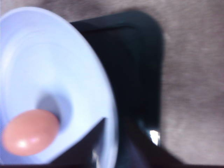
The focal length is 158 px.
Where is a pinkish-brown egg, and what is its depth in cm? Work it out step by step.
Pixel: (29, 131)
Edge pixels: (19, 114), (42, 150)
Apparent size = √((42 − 19)² + (150 − 114)²) = 43 px
True size ≈ 4.3 cm
Distance = focal length × true size ÷ apparent size = 158 × 4.3 ÷ 43 = 15.8 cm
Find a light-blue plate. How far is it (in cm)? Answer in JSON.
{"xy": [52, 52], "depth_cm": 15.3}
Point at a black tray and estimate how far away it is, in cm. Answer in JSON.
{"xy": [139, 63], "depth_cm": 12.1}
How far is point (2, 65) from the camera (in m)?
0.19
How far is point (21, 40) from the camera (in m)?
0.16
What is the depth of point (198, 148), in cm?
11.6
